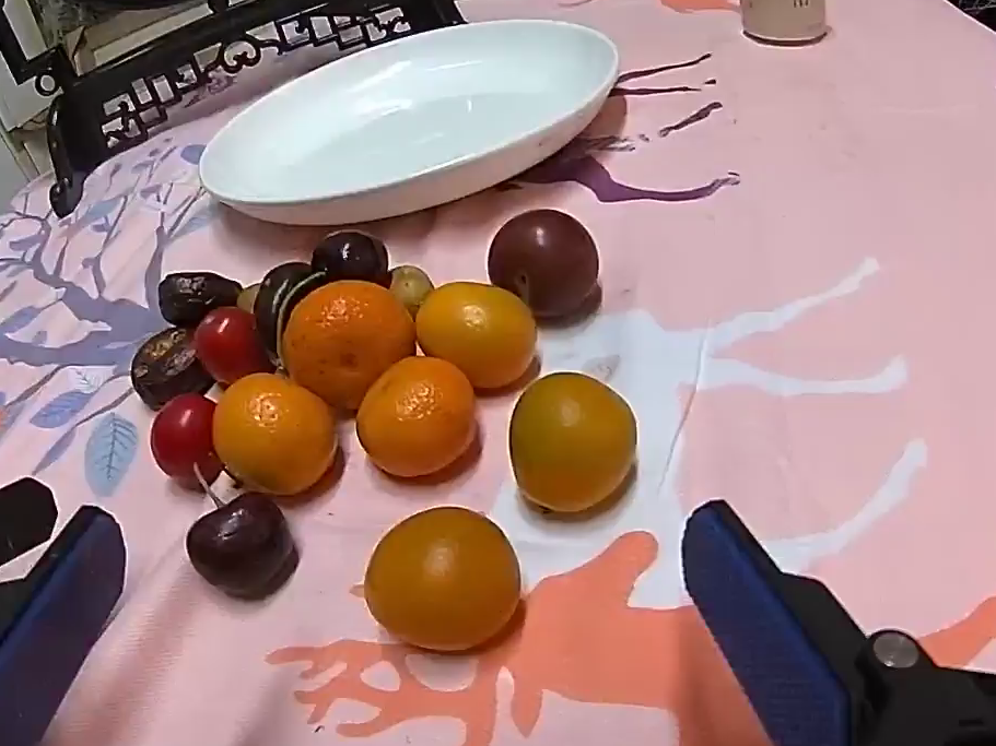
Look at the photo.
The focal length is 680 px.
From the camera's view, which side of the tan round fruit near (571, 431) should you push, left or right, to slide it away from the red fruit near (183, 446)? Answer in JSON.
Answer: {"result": "left"}
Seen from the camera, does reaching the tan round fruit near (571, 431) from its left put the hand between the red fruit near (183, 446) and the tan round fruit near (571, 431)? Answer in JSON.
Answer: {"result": "yes"}
